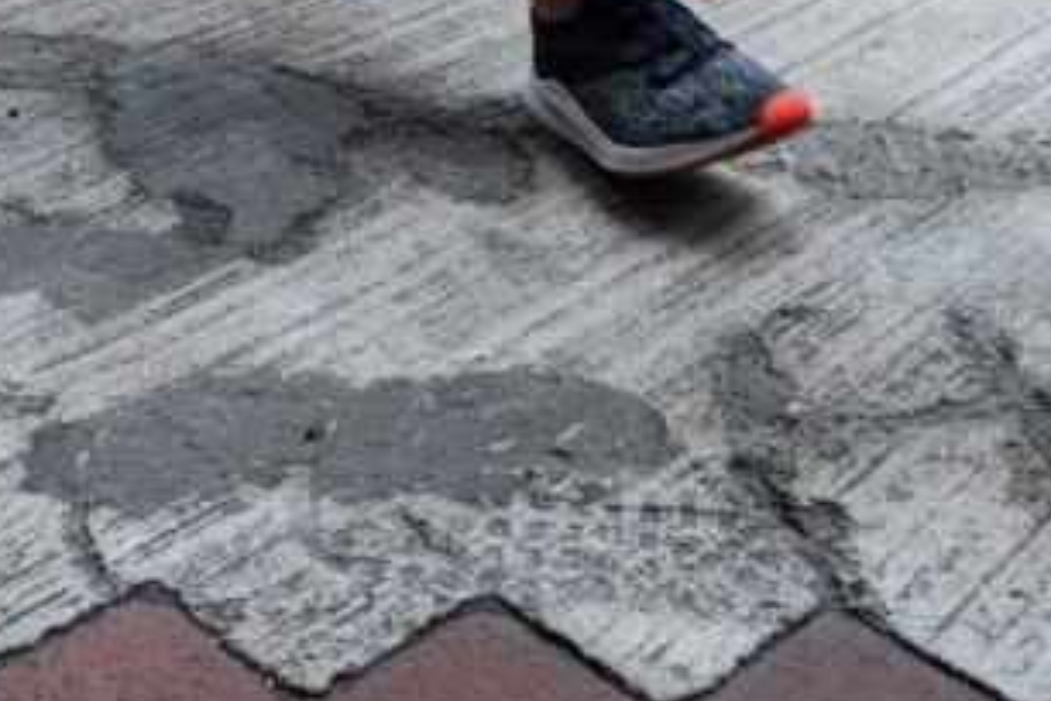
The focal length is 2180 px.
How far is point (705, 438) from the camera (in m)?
1.064
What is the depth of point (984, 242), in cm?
122.7
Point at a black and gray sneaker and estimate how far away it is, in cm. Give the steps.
Position in the image: (650, 77)
Opposite edges: (537, 18), (781, 139)
Apparent span = sqrt((781 - 537)^2 + (139 - 18)^2) = 272 px
Actual span: about 16.0 cm
Distance = focal length * actual span / apparent span = 2180 * 16.0 / 272 = 128.2 cm
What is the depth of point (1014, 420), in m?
1.079
